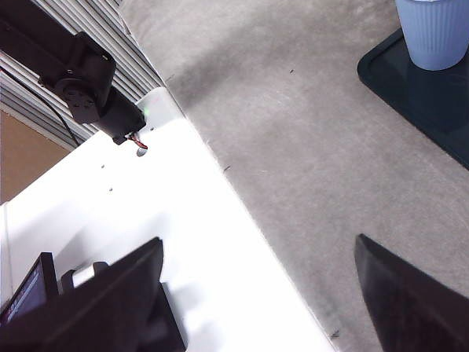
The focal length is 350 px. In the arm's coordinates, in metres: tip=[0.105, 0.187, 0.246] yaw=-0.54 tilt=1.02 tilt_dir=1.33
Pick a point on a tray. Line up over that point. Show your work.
Tray: at (452, 104)
Spot straight below the gripper: (372, 335)
Gap right in the image: about 0.114 m
Gap up in the image: about 0.204 m
Image right, in the arm's axes = (cos(yaw), sin(yaw)) = (cos(-0.54), sin(-0.54)) = (0.858, -0.514)
Image up, in the arm's axes = (-sin(yaw), cos(yaw)) = (0.514, 0.858)
Move = gap right * image right + gap up * image up = 0.114 * (0.858, -0.514) + 0.204 * (0.514, 0.858) = (0.203, 0.116) m
New position = tip + move = (0.105, 0.187) + (0.203, 0.116) = (0.308, 0.303) m
Length of the move = sqrt(0.203^2 + 0.116^2) = 0.234 m
Lined up before moving (within 0.02 m)? 0.234 >= 0.02, so no
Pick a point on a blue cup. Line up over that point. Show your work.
Blue cup: at (438, 6)
Spot straight below the gripper: (372, 335)
Gap right in the image: about 0.112 m
Gap up in the image: about 0.230 m
Image right, in the arm's axes = (cos(yaw), sin(yaw)) = (cos(-0.54), sin(-0.54)) = (0.858, -0.514)
Image up, in the arm's axes = (-sin(yaw), cos(yaw)) = (0.514, 0.858)
Move = gap right * image right + gap up * image up = 0.112 * (0.858, -0.514) + 0.230 * (0.514, 0.858) = (0.214, 0.140) m
New position = tip + move = (0.105, 0.187) + (0.214, 0.140) = (0.319, 0.327) m
Length of the move = sqrt(0.214^2 + 0.140^2) = 0.256 m
Lined up before moving (within 0.02 m)? 0.256 >= 0.02, so no
